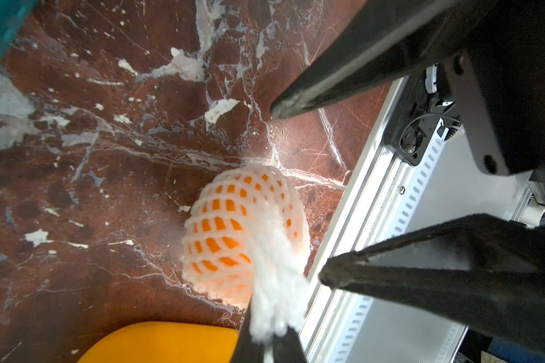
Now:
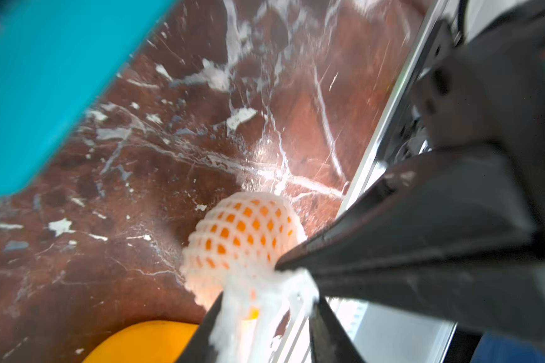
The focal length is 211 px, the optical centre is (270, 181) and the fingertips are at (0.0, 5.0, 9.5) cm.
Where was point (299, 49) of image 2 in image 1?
[284, 25]
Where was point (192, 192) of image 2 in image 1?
[173, 193]
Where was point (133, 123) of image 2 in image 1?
[100, 126]
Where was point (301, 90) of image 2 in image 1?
[289, 73]
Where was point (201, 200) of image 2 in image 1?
[183, 201]
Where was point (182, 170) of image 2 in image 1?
[160, 171]
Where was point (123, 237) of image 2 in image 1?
[104, 243]
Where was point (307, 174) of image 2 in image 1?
[301, 165]
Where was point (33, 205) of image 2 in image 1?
[5, 218]
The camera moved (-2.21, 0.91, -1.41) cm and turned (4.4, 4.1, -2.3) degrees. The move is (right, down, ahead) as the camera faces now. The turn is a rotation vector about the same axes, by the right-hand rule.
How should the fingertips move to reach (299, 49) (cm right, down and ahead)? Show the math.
Match in image 1: (284, 25)
Lens distortion: small
With the camera's turn undone = (284, 25) rotated by (-4.4, -4.1, 2.3) degrees = (274, 50)
Disparity in x = 274 - 299 = -25 px
Pixels from centre = 274 - 270 = 4 px
Depth = (focal length · move right - pixels from centre · move ahead) / disparity = (211 · (-2.21) - 4 · (-1.41)) / (-25) = (-466.31 - (-5.64)) / (-25) = -460.67 / (-25) = 18.4 cm
Right of the camera ≈ 2.5 cm
Down from the camera ≈ -10.9 cm
Offset = (right, down, depth) - fingertips = (2.5, -10.9, 18.4) - (0.0, 5.0, 9.5) = (2.5, -15.9, 8.9) cm
Is that point where the fingertips would close? no
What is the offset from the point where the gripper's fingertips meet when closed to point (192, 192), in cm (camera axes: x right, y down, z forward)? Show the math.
Match in image 1: (173, 193)
Lens distortion: small
With the camera's turn undone = (173, 193) rotated by (-4.4, -4.1, 2.3) degrees = (153, 206)
Disparity in x = 153 - 192 = -39 px
Pixels from centre = 153 - 270 = -117 px
Depth = (focal length · move right - pixels from centre · move ahead) / disparity = (211 · (-2.21) - (-117) · (-1.41)) / (-39) = (-466.31 - 164.97) / (-39) = -631.28 / (-39) = 16.2 cm
Right of the camera = (x - centre x) · depth / focal length = (192 - 270) · 16.2 / 211 = -6.0 cm
Down from the camera = (y - centre y) · depth / focal length = (192 - 181) · 16.2 / 211 = 0.8 cm
Offset = (right, down, depth) - fingertips = (-6.0, 0.8, 16.2) - (0.0, 5.0, 9.5) = (-6.0, -4.2, 6.7) cm
Is that point where the fingertips would close? no
